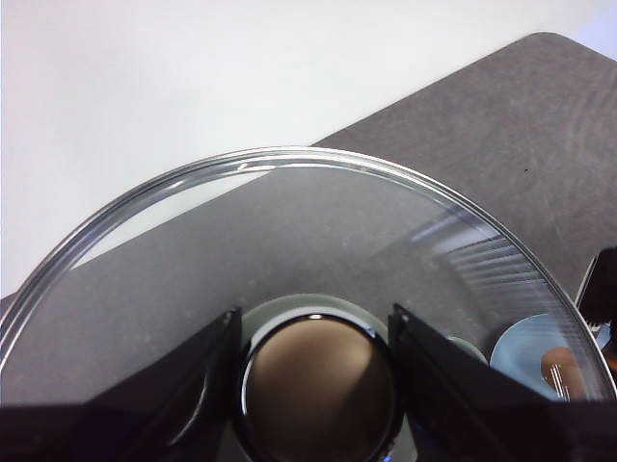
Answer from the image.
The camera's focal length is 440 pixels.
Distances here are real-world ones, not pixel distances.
d(the point at (509, 222), the point at (112, 207)) = 660 millimetres.
greater camera distance (the point at (134, 352), the point at (310, 68)) = The point at (310, 68).
more remote of the point at (509, 222) and the point at (274, 344) = The point at (509, 222).
